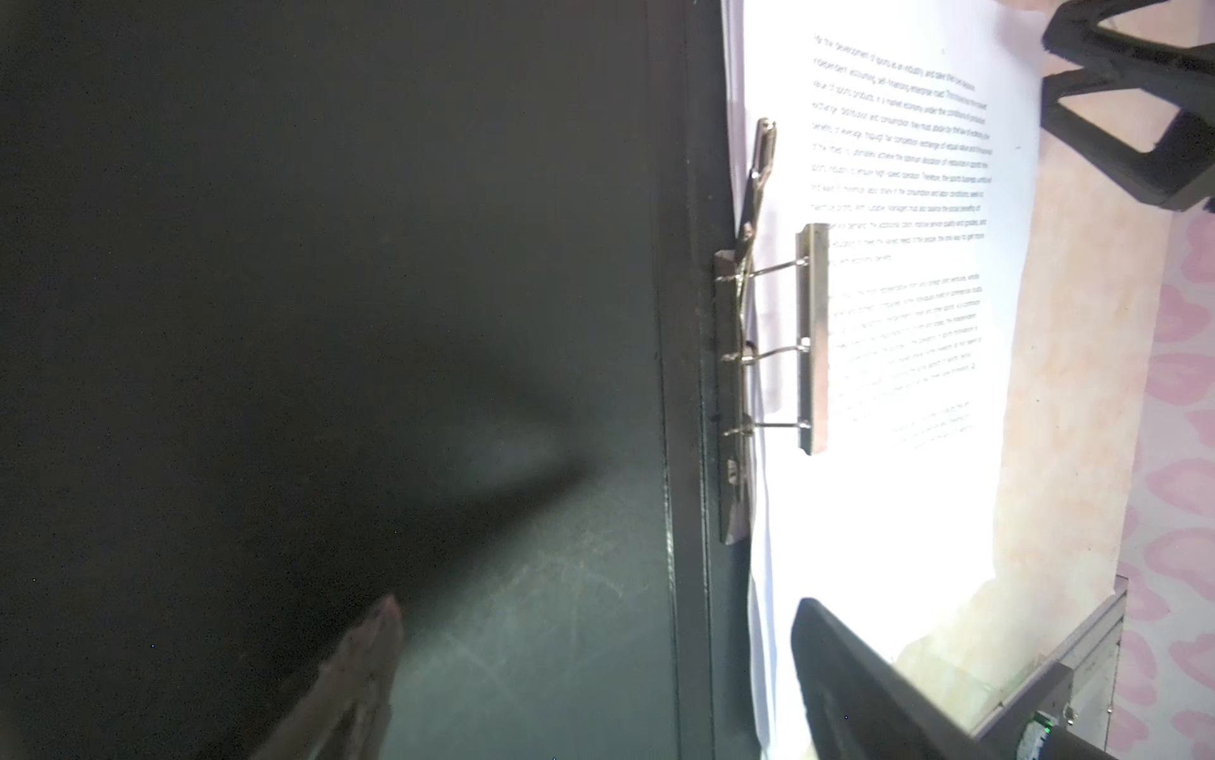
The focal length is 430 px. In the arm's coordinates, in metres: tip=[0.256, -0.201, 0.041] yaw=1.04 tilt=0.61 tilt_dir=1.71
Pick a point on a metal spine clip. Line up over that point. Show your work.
Metal spine clip: at (736, 270)
Going straight down, the gripper lands at: (538, 565)
Offset right in the picture ≈ 0.067 m
Offset up in the picture ≈ 0.079 m
Picture right, in the arm's axes = (cos(yaw), sin(yaw)) = (cos(1.04), sin(1.04)) = (0.506, 0.862)
Picture up, in the arm's axes = (-sin(yaw), cos(yaw)) = (-0.862, 0.506)
Move = offset right × picture right + offset up × picture up = 0.067 × (0.506, 0.862) + 0.079 × (-0.862, 0.506) = (-0.034, 0.098) m
Target = tip + move = (0.256, -0.201) + (-0.034, 0.098) = (0.222, -0.103) m
Length of the move = √((-0.034)² + 0.098²) = 0.104 m
Already lined up (within 0.02 m)? 0.104 ≥ 0.02, so no
